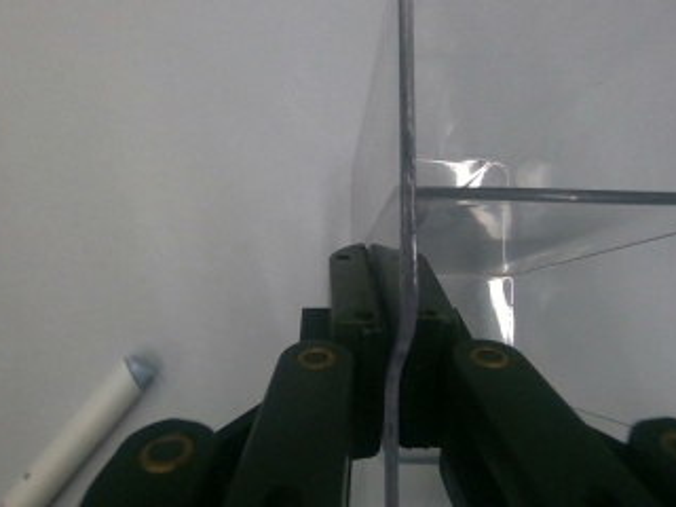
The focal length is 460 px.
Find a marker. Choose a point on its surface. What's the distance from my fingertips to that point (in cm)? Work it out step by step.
Where the fingertips would meet: pixel (358, 279), depth ≈ 11.2 cm
Marker: pixel (94, 410), depth ≈ 15.2 cm
Ahead = object depth - fingertip depth = 15.2 - 11.2 = 4.0 cm
Right of the fingertips ≈ -8.5 cm
Down from the fingertips ≈ 4.6 cm
Total distance = √(ahead² + right² + down²) = √(4.0² + (-8.5)² + 4.6²) = 10.5 cm
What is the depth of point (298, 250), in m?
0.176
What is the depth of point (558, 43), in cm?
19.9
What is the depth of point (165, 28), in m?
0.189
